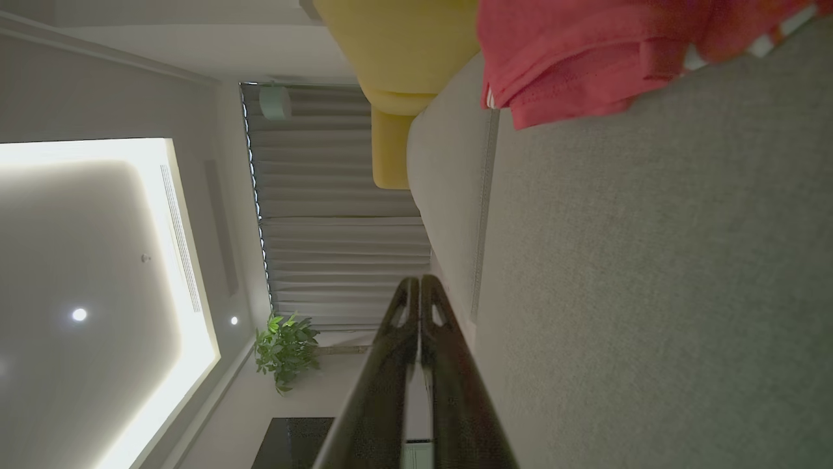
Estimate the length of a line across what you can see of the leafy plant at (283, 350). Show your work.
True size ≈ 70.9 cm
Edges: (258, 369), (313, 329)
Size in pixels = √((313 − 258)² + (369 − 329)²) = 68 px
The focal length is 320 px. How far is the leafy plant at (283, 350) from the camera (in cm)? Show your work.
Depth = focal length × true size / size in pixels = 320 × 70.9 / 68 = 333.6 cm
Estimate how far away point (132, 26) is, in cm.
144.0
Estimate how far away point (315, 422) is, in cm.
279.7
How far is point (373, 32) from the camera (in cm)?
62.3
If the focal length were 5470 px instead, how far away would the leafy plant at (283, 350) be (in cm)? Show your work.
Depth = focal length × true size / size in pixels = 5470 × 70.9 / 68 = 5703.3 cm
